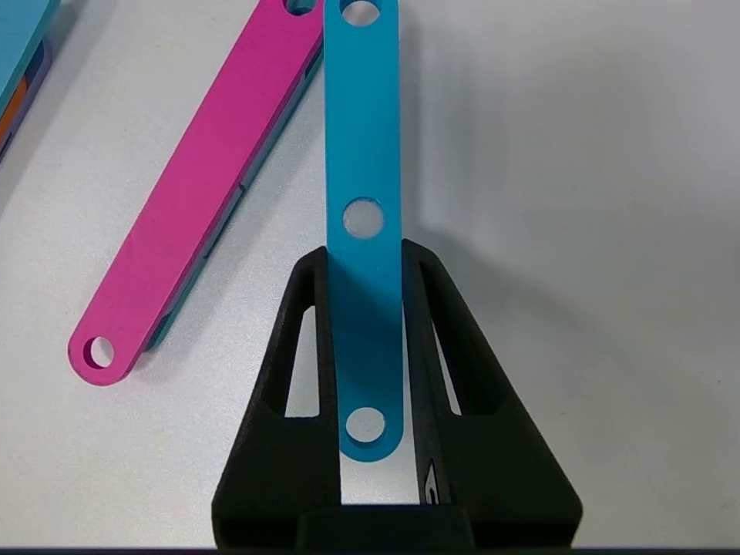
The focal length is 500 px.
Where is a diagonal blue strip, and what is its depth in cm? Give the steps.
Location: (361, 147)
Endpoints: (326, 231), (402, 230)
Size in pixels = sqrt((402 - 326)^2 + (231 - 230)^2) = 76 px
Actual size: about 1.8 cm
Distance from the camera = focal length * actual size / size in pixels = 500 * 1.8 / 76 = 11.8 cm
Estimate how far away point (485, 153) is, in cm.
13.8
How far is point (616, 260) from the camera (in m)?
0.133
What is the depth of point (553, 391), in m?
0.136
